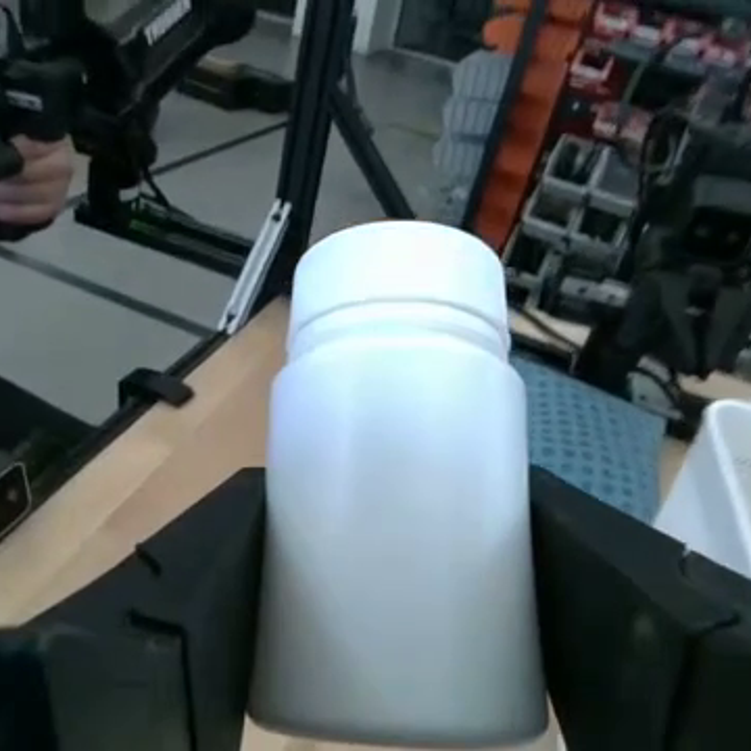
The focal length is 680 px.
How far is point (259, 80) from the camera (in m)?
3.537
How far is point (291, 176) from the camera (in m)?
0.679
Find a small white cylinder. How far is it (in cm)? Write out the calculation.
Pixel: (399, 491)
Edges: (265, 485), (528, 485)
Apparent span = 528 - 265 = 263 px
Physical span: about 3.6 cm
Depth = focal length * physical span / apparent span = 680 * 3.6 / 263 = 9.3 cm
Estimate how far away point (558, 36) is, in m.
1.994
